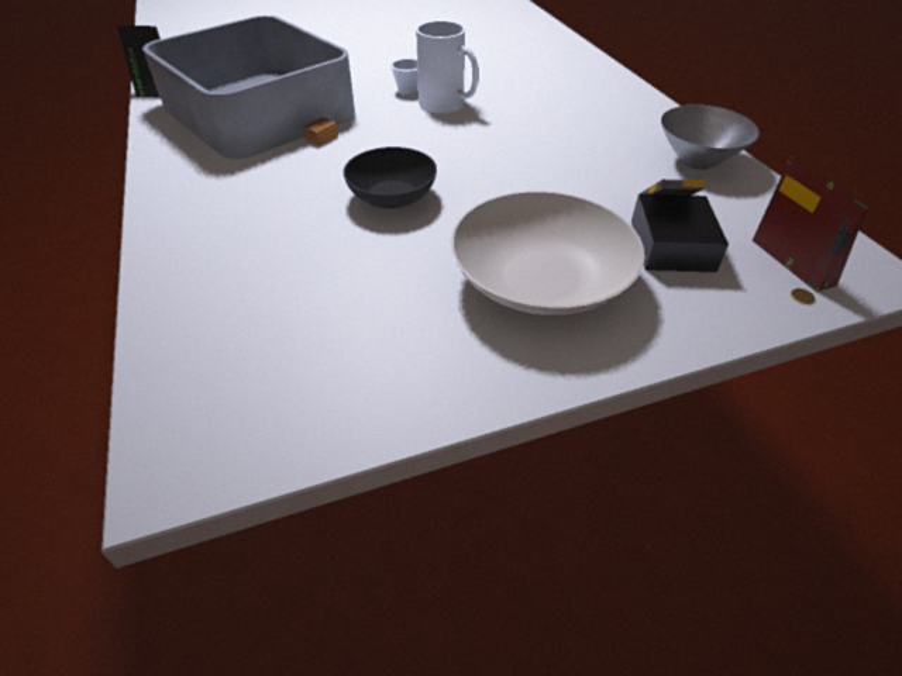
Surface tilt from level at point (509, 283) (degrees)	2
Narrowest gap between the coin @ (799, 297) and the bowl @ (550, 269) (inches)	7
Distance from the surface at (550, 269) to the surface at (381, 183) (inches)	10
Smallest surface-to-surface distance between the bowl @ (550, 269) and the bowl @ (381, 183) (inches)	3
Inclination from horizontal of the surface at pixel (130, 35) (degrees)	77
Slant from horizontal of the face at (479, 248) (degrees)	38
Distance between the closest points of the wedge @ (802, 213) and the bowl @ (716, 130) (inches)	5
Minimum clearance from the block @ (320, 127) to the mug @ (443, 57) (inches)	6
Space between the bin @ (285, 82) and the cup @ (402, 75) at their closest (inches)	3
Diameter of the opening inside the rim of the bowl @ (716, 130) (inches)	5
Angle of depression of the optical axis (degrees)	46
